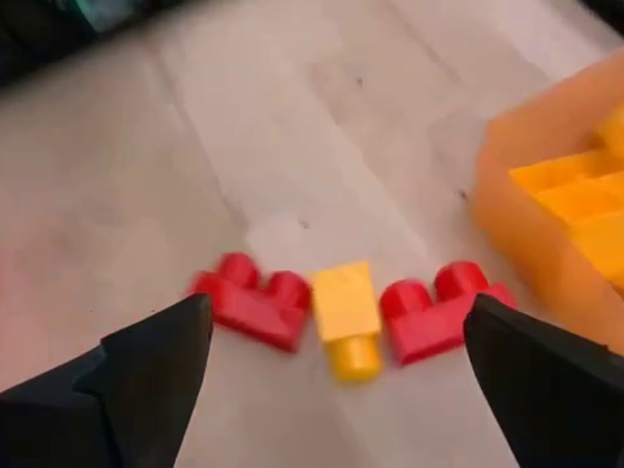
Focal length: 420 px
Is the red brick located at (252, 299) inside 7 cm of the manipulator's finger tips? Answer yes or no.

no

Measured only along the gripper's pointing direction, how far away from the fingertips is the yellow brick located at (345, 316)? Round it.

about 11 cm

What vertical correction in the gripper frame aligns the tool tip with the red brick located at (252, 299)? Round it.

7 cm down

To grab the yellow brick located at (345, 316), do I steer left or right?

right

